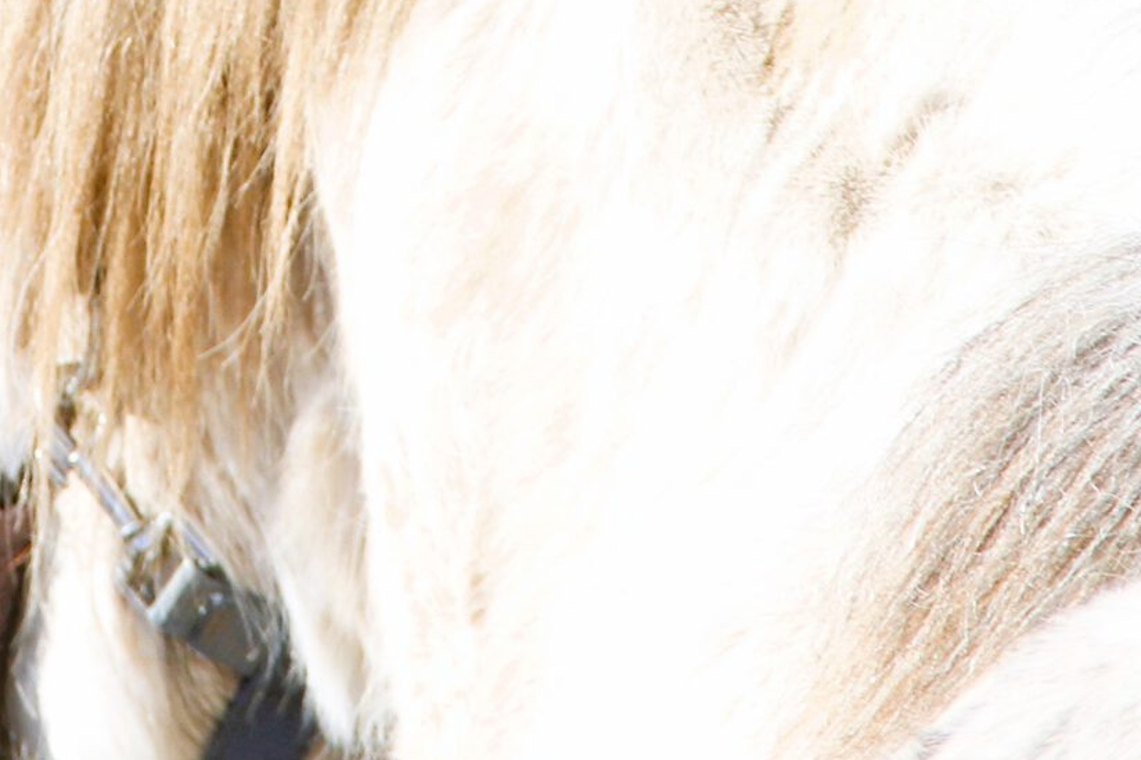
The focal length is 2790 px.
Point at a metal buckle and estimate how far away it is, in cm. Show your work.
Pixel: (172, 571)
Edge pixels: (50, 438), (261, 667)
Size in pixels = √((261 − 50)² + (667 − 438)²) = 311 px
Physical size ≈ 10.5 cm
Distance = focal length × physical size / size in pixels = 2790 × 10.5 / 311 = 94.2 cm
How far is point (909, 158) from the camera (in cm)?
75.2
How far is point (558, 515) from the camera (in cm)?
80.2
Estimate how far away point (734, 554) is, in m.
0.744
